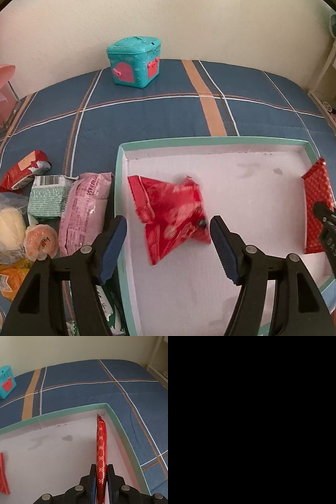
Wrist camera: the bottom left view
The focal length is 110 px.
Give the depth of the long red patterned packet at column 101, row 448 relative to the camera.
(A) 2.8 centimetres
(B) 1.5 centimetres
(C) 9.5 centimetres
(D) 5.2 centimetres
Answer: C
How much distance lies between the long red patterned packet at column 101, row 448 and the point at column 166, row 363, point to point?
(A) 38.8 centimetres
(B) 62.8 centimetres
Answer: B
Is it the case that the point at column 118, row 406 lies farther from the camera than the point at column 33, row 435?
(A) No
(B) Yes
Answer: B
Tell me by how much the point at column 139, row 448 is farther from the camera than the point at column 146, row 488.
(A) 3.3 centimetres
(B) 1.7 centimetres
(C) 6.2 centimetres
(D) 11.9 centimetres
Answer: C
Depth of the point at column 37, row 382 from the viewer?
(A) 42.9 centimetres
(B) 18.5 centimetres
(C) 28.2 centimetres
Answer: C
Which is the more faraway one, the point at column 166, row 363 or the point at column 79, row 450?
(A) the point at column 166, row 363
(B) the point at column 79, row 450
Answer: A
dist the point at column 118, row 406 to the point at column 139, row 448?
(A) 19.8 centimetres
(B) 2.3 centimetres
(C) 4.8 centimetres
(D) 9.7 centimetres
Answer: D
